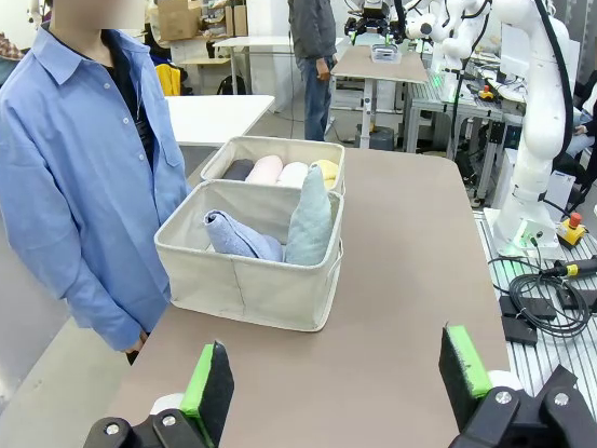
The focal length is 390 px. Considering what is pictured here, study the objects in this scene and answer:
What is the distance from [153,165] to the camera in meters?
0.790

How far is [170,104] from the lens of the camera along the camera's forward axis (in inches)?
68.60

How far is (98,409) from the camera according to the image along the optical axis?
1.315 metres

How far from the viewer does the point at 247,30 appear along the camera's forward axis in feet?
12.019

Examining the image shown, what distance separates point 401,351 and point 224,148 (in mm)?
592

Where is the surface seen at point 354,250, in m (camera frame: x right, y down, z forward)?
(0.115, 0.055, 0.792)

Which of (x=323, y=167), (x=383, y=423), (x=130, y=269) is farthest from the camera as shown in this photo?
(x=323, y=167)

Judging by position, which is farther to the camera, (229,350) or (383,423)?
(229,350)

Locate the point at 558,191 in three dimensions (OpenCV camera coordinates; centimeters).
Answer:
(160.0, -20.7, 203.4)

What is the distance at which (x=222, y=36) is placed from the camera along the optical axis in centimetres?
377.9

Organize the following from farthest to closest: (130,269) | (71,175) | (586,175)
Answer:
(586,175) → (130,269) → (71,175)

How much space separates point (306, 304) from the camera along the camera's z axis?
0.585 metres

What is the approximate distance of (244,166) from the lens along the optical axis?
0.921 meters

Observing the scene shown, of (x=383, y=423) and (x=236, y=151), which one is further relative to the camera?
(x=236, y=151)

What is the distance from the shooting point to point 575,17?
304.8 centimetres

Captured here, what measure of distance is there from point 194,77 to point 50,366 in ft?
11.521

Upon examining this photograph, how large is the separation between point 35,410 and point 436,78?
10.292 ft

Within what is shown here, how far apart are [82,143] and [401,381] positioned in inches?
25.83

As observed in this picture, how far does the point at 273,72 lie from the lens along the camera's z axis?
377.9 cm

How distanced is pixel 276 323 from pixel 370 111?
211.4 centimetres

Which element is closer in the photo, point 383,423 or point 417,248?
point 383,423

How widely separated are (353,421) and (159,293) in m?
0.535

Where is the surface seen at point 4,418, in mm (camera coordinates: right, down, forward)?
(-1281, 841, 1204)
